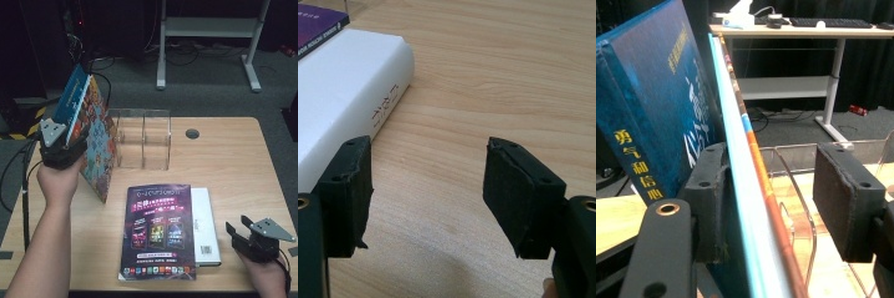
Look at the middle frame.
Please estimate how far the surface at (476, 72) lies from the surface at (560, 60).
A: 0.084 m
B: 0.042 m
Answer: A
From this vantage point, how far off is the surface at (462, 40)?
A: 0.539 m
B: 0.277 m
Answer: B
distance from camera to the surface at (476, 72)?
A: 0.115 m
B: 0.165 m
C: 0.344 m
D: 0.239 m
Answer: D
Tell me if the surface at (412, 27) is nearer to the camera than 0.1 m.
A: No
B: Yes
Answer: A
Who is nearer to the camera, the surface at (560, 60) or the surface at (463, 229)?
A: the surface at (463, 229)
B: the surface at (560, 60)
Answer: A
